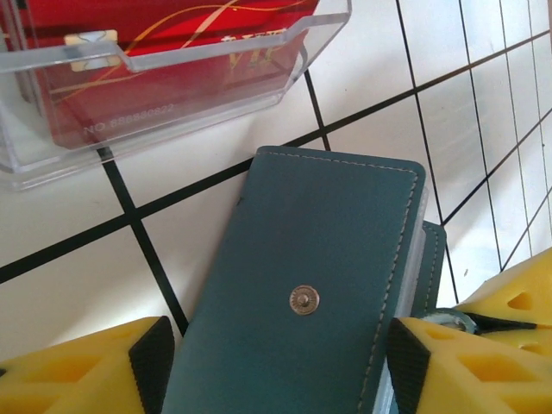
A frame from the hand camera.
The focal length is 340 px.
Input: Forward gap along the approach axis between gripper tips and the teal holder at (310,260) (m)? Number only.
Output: 0.022
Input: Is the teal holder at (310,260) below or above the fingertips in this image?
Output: above
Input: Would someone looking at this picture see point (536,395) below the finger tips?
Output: yes
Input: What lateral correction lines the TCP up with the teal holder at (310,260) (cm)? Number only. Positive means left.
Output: -1.0
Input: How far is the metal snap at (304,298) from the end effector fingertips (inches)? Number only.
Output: 0.6
